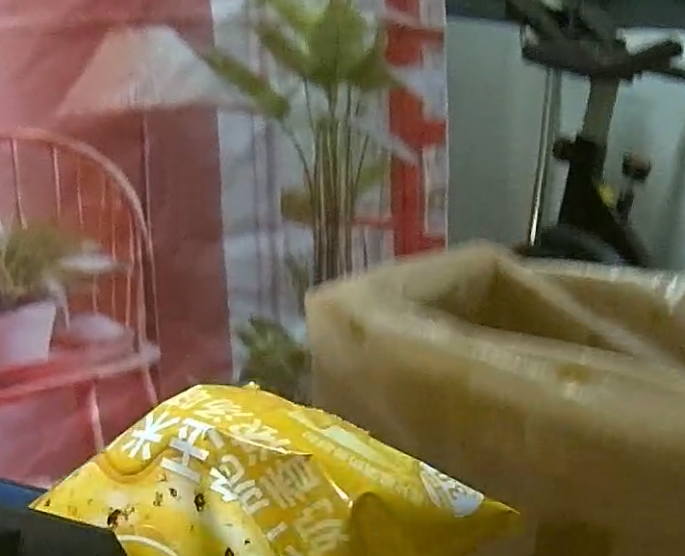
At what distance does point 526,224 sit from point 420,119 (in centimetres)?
65.8

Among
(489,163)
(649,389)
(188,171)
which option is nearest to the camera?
(649,389)

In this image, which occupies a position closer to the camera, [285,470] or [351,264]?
[285,470]

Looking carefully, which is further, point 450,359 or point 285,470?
point 450,359

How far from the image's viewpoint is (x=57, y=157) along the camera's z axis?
94.0cm

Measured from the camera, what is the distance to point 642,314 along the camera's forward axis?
405 millimetres

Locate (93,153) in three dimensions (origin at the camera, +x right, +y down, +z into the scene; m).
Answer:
(-0.341, -0.184, 0.964)

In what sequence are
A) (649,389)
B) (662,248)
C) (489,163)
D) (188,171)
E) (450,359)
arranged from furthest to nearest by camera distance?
1. (489,163)
2. (662,248)
3. (188,171)
4. (450,359)
5. (649,389)

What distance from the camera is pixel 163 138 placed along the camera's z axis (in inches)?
39.60

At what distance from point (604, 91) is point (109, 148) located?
0.852 metres

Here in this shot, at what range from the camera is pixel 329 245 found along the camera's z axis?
3.828ft

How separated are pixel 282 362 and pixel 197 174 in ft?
1.124

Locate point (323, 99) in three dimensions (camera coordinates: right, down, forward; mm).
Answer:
(-25, -280, 1103)

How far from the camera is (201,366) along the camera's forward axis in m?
1.117

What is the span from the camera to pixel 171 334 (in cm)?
108.3

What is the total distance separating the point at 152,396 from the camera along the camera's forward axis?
1.088m

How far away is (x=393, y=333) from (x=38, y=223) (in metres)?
0.813

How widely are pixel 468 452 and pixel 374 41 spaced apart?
0.967m

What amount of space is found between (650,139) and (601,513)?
1441 millimetres

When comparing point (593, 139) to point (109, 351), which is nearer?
point (109, 351)

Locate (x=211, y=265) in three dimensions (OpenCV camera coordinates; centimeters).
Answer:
(-19.8, -2.2, 108.4)

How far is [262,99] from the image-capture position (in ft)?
3.480

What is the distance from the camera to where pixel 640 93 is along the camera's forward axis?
58.29 inches
